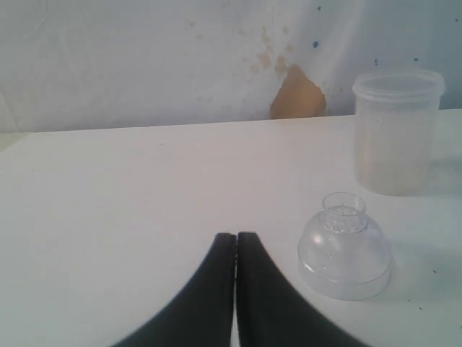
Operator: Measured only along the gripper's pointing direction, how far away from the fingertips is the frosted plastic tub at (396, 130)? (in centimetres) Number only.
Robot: 30.1
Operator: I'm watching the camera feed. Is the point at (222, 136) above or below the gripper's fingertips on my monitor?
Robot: above
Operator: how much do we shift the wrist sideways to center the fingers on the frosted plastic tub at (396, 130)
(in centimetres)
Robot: 19.2 to the right
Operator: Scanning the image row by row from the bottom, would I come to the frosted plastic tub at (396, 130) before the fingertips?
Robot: no
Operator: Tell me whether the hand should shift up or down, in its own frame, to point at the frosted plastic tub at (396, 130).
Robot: down
